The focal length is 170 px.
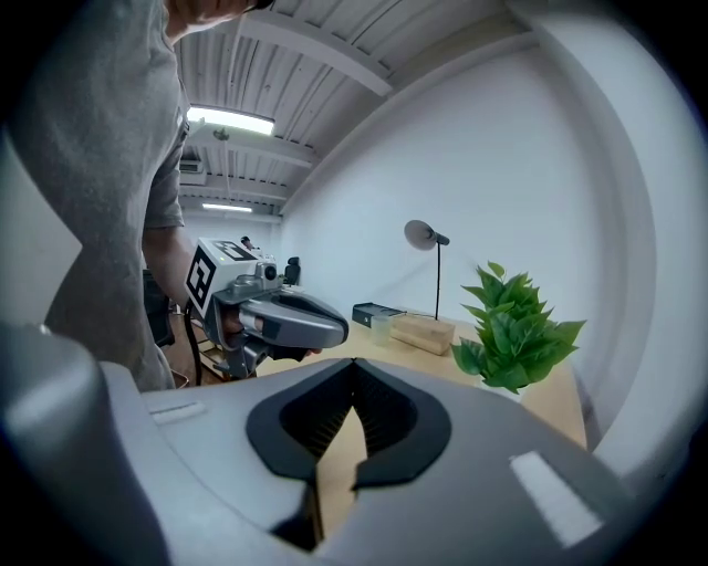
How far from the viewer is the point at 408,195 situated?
1.110 meters

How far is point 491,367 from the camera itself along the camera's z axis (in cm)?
20.5

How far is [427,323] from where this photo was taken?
56.0cm

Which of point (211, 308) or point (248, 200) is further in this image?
point (248, 200)

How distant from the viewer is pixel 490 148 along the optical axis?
619mm

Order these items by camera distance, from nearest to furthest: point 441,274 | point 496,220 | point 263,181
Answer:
point 496,220 < point 441,274 < point 263,181

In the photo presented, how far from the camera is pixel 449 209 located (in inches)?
34.52

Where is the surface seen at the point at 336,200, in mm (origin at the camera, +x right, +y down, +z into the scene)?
(-223, -958, 1919)

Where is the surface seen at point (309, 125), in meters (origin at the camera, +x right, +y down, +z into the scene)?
(-0.609, -2.042, 1.714)

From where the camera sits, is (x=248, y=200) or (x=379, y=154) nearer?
(x=379, y=154)

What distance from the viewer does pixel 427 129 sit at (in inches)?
35.91

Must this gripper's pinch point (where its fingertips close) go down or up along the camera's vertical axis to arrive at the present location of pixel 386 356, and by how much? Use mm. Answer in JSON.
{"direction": "down", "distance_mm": 179}

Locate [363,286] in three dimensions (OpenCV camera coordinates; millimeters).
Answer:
(77, 71, 1558)

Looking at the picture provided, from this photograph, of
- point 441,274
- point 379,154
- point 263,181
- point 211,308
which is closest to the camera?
point 211,308

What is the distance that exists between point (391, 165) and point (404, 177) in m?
0.213

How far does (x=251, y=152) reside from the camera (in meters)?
1.761

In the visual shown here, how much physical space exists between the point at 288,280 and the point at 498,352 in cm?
327.7

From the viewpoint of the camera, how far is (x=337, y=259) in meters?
1.920

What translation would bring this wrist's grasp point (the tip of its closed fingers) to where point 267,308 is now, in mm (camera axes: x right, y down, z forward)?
(-73, -26, 34)

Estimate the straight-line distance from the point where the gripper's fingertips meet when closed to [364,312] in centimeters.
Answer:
64.1

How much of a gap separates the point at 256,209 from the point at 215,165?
6.698 feet

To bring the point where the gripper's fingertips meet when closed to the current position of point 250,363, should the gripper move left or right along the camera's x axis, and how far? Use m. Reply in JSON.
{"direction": "left", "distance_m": 0.105}

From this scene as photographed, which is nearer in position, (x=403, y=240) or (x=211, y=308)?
(x=211, y=308)

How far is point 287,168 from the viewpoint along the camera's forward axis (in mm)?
2758

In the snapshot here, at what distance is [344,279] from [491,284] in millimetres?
1595

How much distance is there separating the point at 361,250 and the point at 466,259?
951mm

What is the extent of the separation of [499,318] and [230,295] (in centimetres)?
34.1
